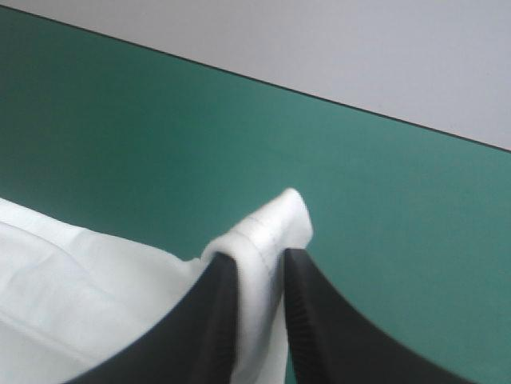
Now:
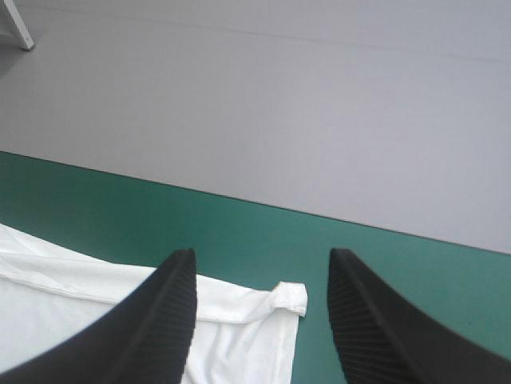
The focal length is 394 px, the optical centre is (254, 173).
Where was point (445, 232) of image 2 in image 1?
out of view
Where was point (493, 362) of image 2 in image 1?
on the gripper
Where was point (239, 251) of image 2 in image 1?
[230, 169]
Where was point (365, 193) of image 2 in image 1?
[474, 76]
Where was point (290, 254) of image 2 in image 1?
[326, 183]
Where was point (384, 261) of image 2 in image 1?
[509, 209]
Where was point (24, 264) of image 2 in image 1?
out of view
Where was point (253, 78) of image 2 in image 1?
out of view
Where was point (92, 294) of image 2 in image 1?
out of view
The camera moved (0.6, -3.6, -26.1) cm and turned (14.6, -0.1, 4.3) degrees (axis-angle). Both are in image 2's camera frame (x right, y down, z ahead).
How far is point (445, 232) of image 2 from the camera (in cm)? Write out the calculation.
In image 1: out of view, so can't triangulate
Depth by eye ≈ 53.8 cm
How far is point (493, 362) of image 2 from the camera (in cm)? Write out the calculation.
In image 1: it moves with the camera, so can't triangulate
Depth by eye ≈ 6.5 cm
